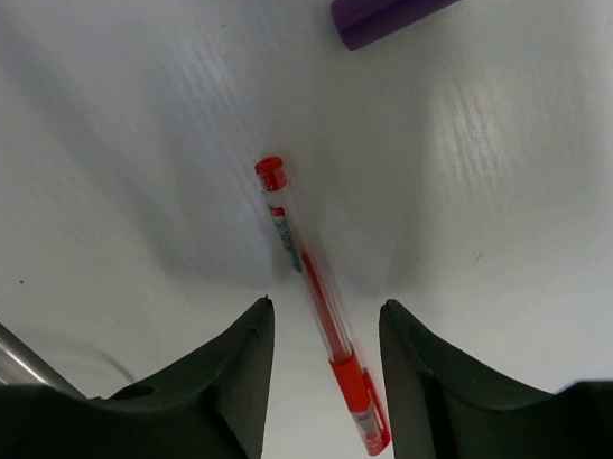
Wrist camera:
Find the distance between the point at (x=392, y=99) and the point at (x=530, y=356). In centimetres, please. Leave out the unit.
11.3
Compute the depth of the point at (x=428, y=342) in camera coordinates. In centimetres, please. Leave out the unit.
10.1
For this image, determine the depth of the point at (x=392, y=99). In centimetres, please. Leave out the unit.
11.6
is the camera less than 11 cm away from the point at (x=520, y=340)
nope
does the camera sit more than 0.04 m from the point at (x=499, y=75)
yep
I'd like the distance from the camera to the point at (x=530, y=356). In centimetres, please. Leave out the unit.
16.1
